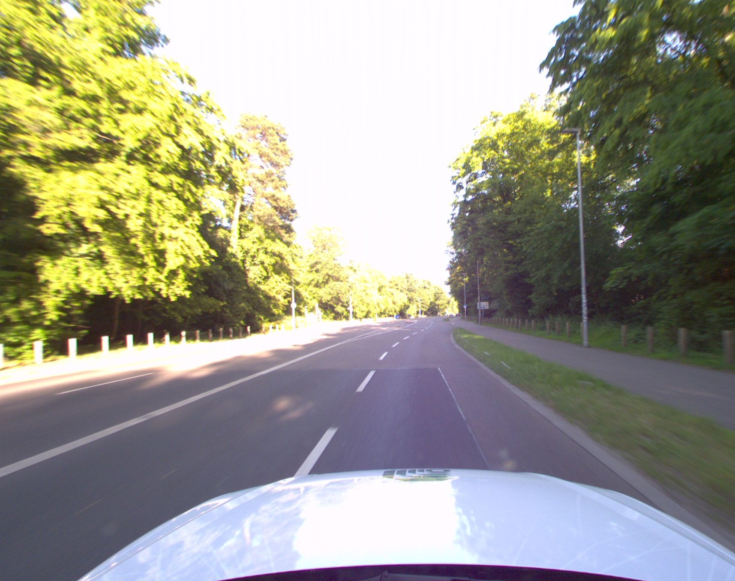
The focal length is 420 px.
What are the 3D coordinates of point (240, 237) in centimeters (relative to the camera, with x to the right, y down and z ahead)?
(-1237, -511, 4361)

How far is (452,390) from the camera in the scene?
26.7ft

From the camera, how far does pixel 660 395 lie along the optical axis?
6642 mm

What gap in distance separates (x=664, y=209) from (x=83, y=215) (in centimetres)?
2299

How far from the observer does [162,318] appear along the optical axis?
114 ft

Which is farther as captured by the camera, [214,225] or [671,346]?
[214,225]

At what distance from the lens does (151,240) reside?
19300mm

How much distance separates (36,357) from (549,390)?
19191 mm

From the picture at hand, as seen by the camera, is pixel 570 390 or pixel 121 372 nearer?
pixel 570 390

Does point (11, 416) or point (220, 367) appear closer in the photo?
point (11, 416)

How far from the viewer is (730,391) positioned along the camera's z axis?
255 inches

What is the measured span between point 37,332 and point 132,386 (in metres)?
11.9

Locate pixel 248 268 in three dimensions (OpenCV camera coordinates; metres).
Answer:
(-11.74, -2.07, 43.76)

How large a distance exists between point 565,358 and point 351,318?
212 ft

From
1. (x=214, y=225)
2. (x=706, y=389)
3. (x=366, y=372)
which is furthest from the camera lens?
(x=214, y=225)

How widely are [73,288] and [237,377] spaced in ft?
37.2

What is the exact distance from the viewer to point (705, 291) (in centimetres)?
1192

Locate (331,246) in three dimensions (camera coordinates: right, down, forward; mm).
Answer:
(-5873, -7416, 74222)

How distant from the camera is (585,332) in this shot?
1918cm

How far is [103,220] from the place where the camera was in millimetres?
18528

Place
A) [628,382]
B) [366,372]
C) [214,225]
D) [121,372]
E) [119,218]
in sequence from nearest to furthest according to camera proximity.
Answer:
[628,382] < [366,372] < [121,372] < [119,218] < [214,225]

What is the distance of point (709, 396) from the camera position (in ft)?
20.7

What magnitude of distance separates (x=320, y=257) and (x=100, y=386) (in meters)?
61.4
